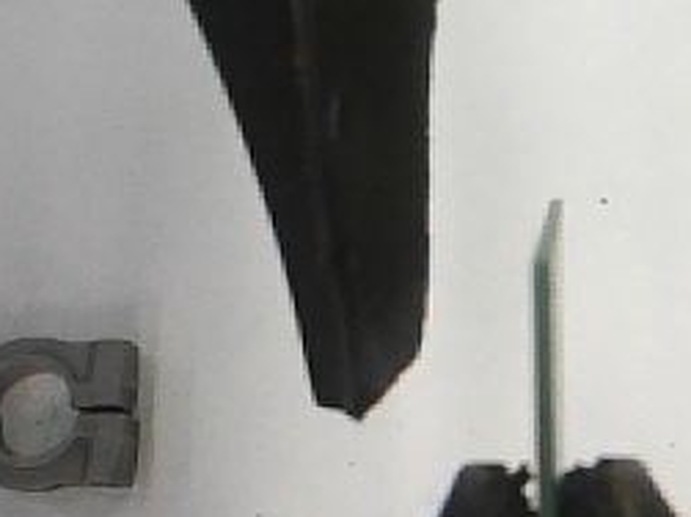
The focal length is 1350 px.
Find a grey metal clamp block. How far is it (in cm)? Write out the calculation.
Location: (97, 369)
Edge pixels: (35, 339), (35, 490)
Span in pixels = 490 - 339 = 151 px
True span ~ 4.1 cm
Depth = focal length * true span / span in pixels = 1350 * 4.1 / 151 = 36.7 cm
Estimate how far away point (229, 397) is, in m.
0.370
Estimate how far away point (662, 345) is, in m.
0.369
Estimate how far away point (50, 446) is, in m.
0.364
